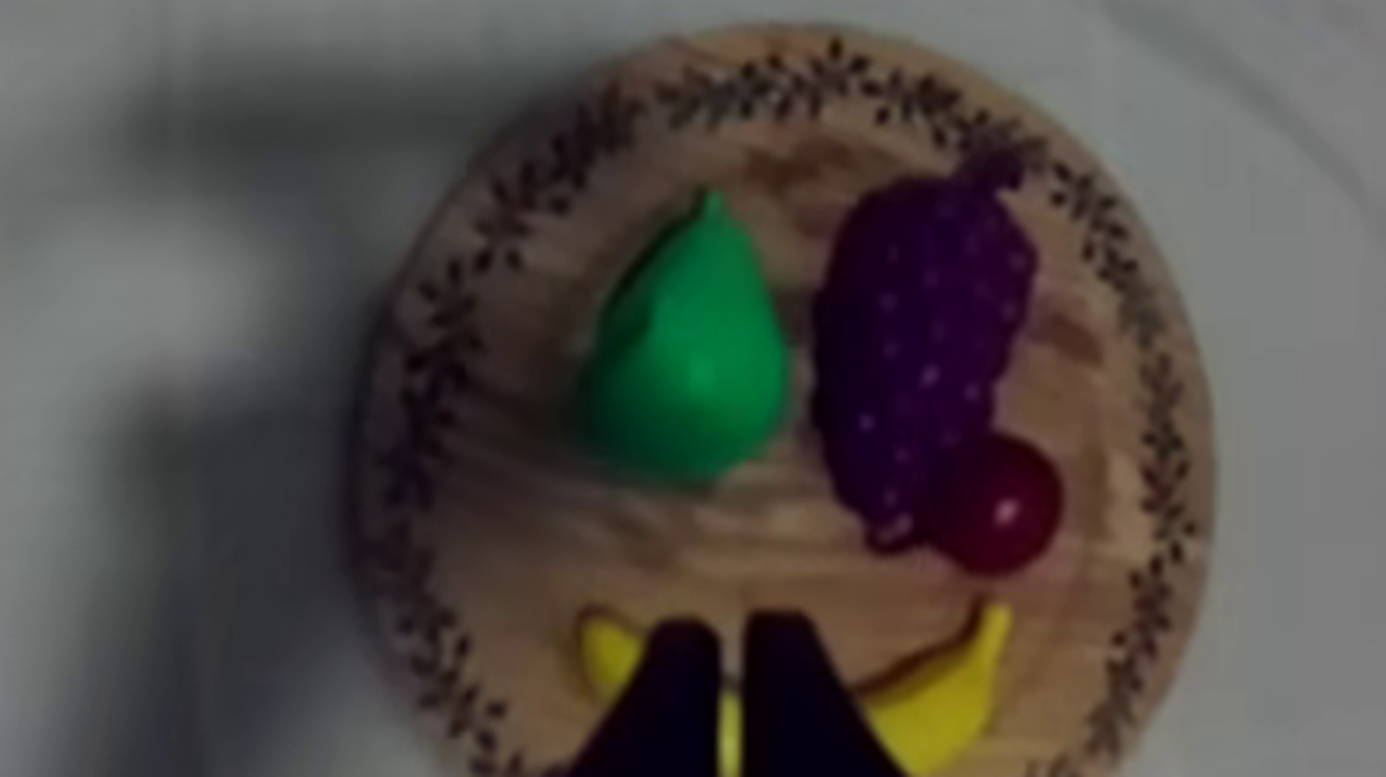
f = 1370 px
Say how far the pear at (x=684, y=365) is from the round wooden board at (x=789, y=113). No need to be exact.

111 mm

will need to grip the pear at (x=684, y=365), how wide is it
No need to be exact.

71 mm

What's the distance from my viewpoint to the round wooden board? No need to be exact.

454 mm

